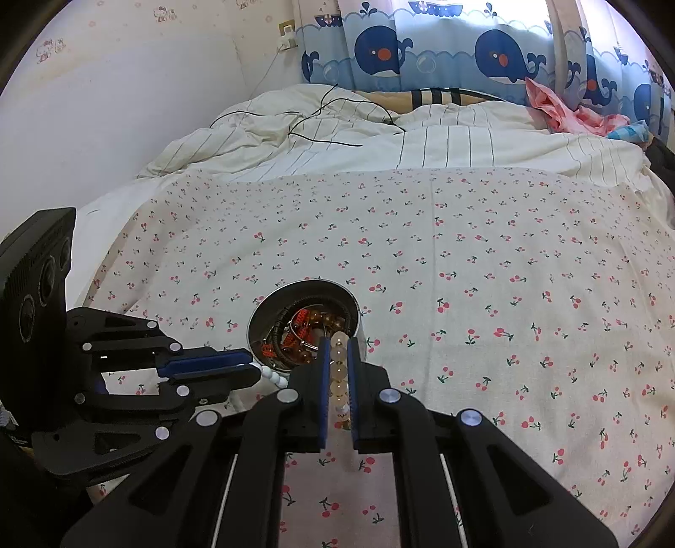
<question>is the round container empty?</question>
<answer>No, there are beaded pieces inside it.</answer>
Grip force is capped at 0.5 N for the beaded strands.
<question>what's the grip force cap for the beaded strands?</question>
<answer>0.5 N</answer>
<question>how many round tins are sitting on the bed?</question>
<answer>just one</answer>
<question>Of the striped duvet @ (464, 139) and the metal tin @ (359, 316), which has the smaller depth?</question>
<answer>the metal tin</answer>
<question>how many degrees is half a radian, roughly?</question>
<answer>Half a radian is about 28.6 degrees.</answer>
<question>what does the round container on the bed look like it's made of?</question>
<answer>It looks like shiny metal.</answer>
